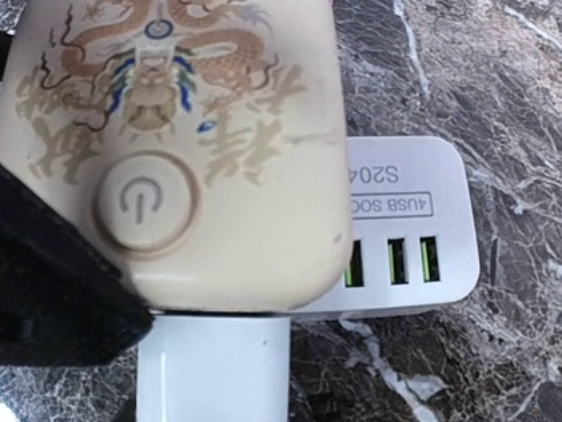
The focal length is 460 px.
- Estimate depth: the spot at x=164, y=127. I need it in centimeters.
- 6.0 cm
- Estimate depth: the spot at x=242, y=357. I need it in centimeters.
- 7.3 cm
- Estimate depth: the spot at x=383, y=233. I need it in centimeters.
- 12.1 cm
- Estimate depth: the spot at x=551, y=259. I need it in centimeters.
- 15.3 cm
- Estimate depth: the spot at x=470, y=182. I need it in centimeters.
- 16.0 cm
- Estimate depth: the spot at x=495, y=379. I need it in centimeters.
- 14.0 cm
